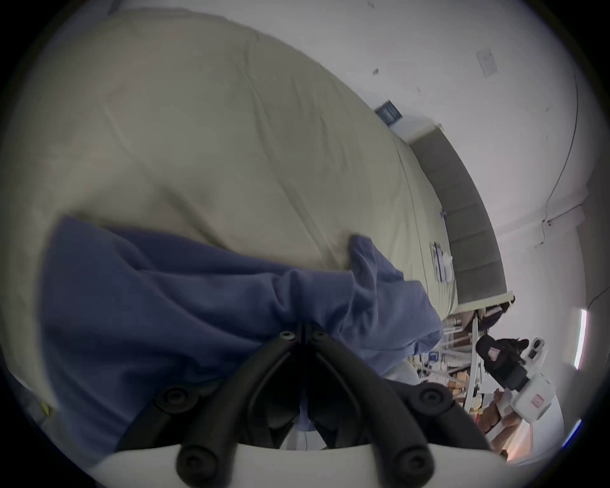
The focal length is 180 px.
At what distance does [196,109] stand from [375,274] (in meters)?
0.208

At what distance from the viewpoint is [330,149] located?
7.63 inches

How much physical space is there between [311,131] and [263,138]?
2.93 inches

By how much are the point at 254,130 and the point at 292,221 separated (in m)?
0.083

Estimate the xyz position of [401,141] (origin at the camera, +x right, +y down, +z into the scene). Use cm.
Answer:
(38.5, -41.4, 57.9)

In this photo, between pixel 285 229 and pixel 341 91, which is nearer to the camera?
pixel 285 229

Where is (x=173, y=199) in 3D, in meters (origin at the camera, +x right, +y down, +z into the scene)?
(-0.073, -0.025, 0.081)

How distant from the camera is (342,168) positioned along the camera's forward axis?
20.2 cm

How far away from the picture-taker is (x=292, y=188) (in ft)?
0.462

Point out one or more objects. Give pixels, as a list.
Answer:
- crumpled blue shirt [157,296]

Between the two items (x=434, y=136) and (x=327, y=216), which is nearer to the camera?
(x=327, y=216)

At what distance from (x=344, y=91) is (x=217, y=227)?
0.414 meters

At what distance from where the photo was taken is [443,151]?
77.1 centimetres

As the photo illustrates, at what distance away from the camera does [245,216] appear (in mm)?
111

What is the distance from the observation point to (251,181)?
0.382ft

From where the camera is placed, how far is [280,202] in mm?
131

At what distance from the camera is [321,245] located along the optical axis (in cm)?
15.2

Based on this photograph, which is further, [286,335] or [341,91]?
[341,91]
